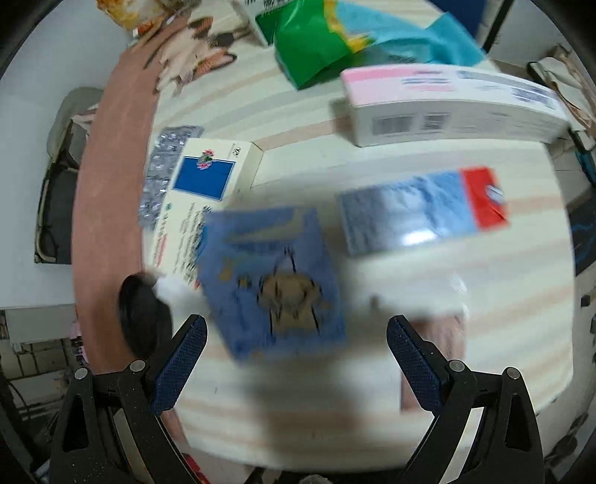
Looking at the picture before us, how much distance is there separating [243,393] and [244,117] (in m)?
0.228

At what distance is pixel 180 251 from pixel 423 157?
0.199m

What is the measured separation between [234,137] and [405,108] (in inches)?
5.19

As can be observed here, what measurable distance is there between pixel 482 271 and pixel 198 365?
23.1 cm

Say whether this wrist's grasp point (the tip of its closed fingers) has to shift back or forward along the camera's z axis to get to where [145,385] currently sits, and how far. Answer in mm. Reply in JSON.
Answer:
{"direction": "back", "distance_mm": 72}

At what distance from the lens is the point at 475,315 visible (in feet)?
0.382

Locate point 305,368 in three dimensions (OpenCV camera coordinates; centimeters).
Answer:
(0.6, 7.9, 14.6)

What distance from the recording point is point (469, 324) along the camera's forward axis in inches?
4.63

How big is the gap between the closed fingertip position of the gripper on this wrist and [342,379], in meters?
0.058

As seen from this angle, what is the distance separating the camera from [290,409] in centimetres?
14.7

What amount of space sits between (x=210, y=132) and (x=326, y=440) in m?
0.277

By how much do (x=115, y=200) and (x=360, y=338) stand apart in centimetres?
29.2

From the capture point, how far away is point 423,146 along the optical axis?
131mm

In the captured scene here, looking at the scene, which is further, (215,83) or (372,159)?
(215,83)

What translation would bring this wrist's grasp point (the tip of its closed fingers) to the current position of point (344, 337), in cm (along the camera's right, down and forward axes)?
(3.0, 1.7, 1.0)

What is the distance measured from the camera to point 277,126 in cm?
15.9

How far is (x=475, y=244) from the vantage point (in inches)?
4.70

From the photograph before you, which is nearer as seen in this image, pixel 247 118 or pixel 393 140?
pixel 393 140

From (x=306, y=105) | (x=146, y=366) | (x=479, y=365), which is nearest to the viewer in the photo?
(x=146, y=366)

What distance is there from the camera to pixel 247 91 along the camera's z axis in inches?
6.57

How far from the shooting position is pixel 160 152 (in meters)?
0.188

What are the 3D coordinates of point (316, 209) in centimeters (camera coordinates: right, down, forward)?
(1.3, -3.0, 14.9)

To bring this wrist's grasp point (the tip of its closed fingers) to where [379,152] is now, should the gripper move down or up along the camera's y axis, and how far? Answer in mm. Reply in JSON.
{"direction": "up", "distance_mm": 107}

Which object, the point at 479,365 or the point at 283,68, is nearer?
the point at 479,365

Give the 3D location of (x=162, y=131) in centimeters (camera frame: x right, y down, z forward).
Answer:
(-14.5, -13.3, 19.0)

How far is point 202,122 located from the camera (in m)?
0.177

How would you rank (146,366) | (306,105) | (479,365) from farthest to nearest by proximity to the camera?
1. (306,105)
2. (479,365)
3. (146,366)
